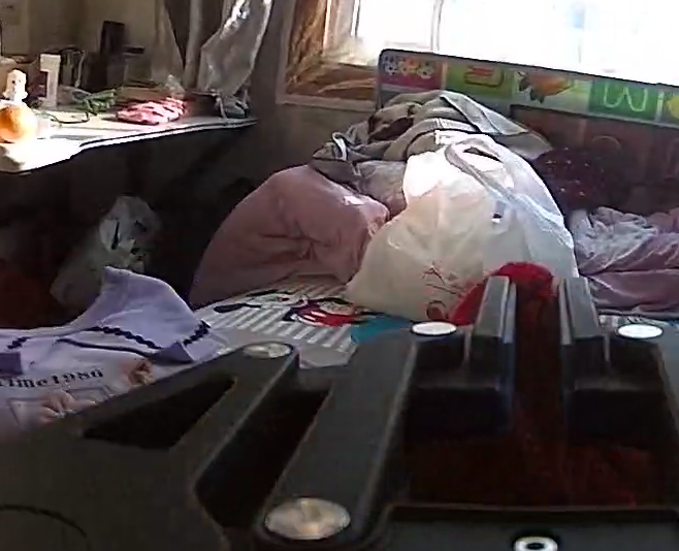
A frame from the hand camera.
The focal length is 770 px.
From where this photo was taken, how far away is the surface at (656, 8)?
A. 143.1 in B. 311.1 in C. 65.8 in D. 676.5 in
C.

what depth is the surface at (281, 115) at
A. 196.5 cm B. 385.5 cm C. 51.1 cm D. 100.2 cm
A.

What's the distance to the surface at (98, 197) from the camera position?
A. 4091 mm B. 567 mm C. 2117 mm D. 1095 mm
C.

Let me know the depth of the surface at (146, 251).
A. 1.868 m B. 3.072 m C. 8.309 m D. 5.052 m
A.

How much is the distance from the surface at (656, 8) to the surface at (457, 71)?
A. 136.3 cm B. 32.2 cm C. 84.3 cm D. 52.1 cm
D.

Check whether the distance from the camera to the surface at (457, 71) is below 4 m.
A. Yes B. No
A.

